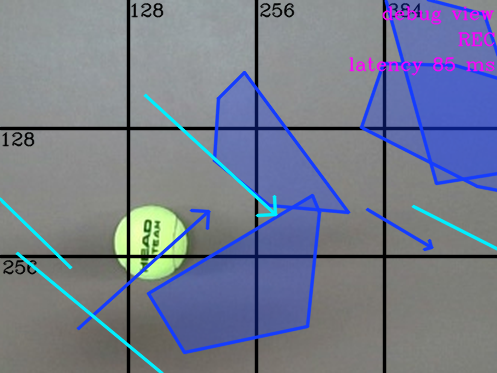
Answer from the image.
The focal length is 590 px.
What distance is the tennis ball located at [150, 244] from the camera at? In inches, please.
That's 20.0 inches.

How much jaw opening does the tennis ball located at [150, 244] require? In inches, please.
About 2.6 inches across.

